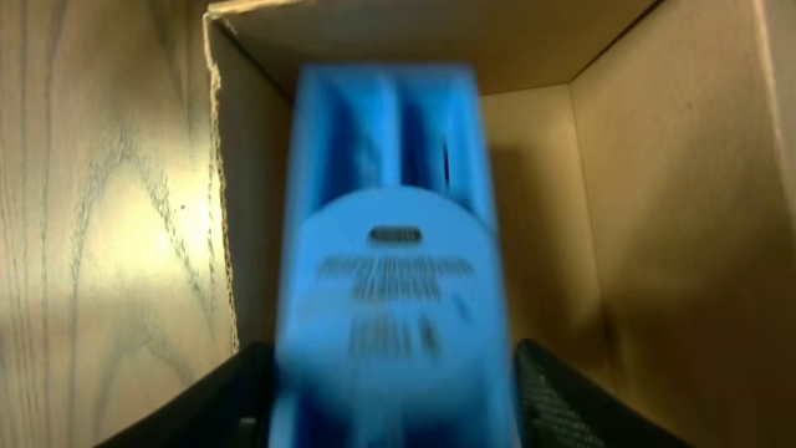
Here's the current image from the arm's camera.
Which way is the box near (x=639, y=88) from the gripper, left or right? right
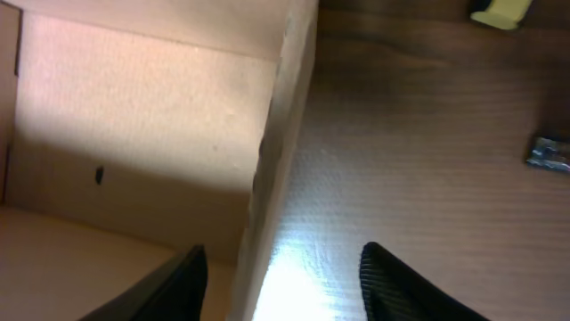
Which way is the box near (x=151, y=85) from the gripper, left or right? left
